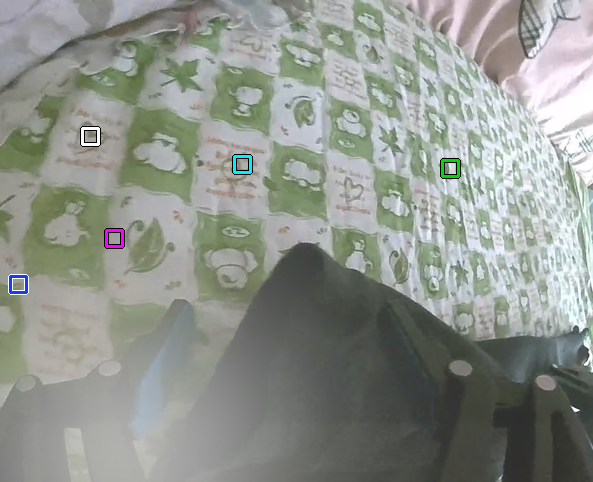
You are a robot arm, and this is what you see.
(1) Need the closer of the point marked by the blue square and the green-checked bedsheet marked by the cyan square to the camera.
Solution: the point marked by the blue square
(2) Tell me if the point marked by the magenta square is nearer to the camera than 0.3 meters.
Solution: yes
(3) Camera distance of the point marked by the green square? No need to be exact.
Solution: 0.28 meters
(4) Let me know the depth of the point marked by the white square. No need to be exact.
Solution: 0.12 meters
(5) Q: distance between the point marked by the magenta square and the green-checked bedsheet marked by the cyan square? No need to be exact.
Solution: 0.08 meters
